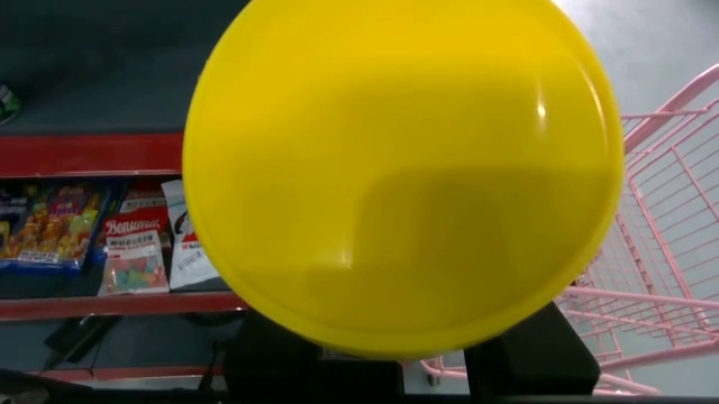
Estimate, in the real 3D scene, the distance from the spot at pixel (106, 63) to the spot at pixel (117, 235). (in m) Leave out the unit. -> 0.435
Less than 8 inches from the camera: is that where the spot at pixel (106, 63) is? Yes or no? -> no
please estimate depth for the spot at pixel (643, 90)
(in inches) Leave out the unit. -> 65.5
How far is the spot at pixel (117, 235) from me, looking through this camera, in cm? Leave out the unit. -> 72.6
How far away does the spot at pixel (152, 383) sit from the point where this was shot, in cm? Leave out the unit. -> 103.8
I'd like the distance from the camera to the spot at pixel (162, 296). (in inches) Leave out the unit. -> 27.4
